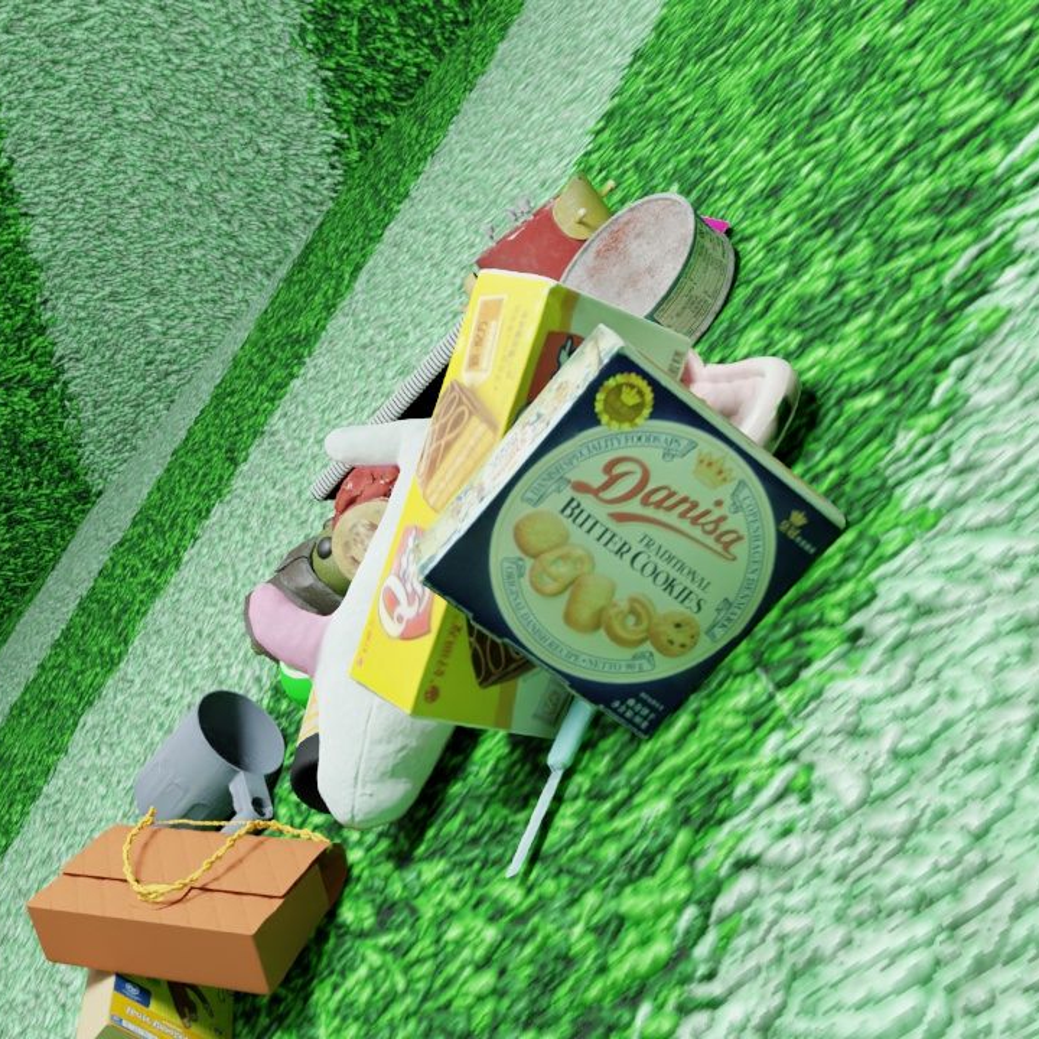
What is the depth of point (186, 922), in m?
0.805
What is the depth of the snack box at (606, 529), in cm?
62.5
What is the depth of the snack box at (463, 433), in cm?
70.2
